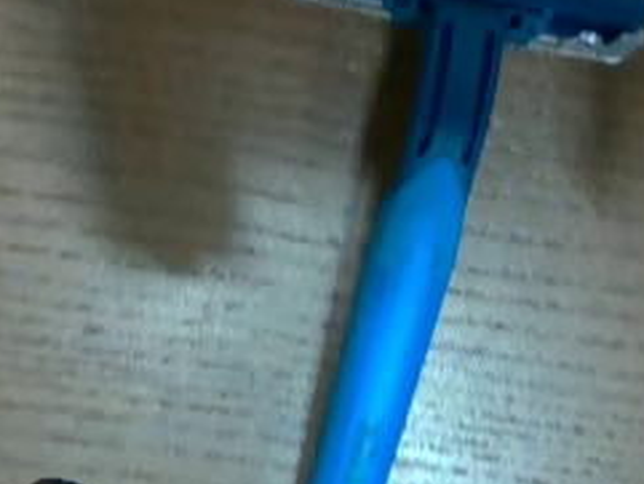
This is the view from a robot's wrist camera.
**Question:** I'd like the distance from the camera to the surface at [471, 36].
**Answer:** Roughly 97 mm from the viewpoint.

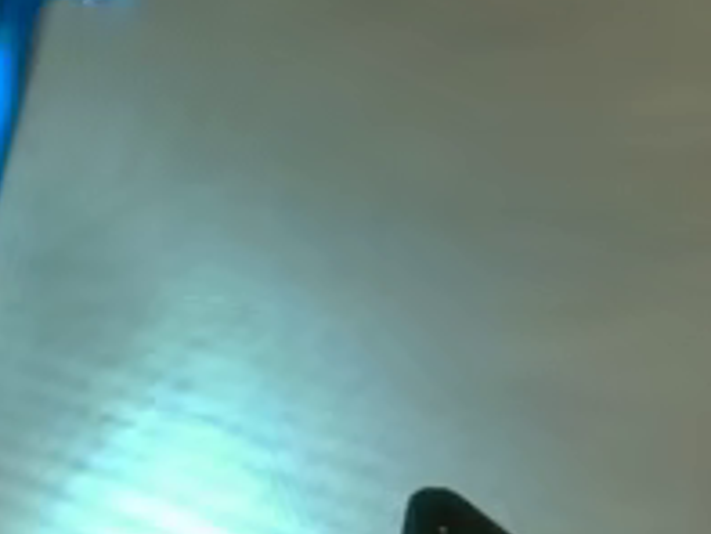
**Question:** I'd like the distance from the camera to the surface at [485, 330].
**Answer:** Roughly 273 mm from the viewpoint.

